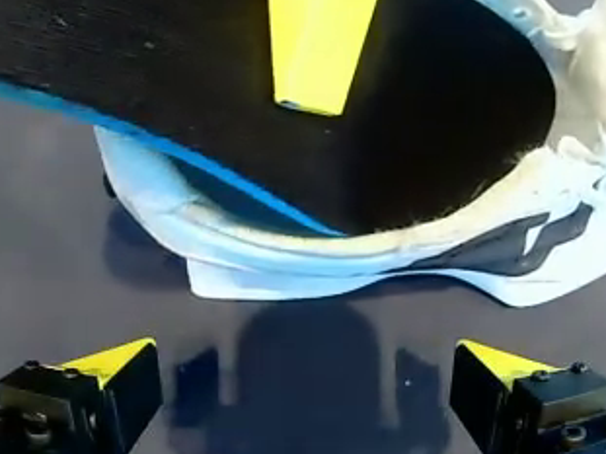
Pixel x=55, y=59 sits 5 centimeters from the camera.
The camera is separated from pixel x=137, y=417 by 10 centimeters.
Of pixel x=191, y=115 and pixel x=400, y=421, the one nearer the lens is pixel x=191, y=115.
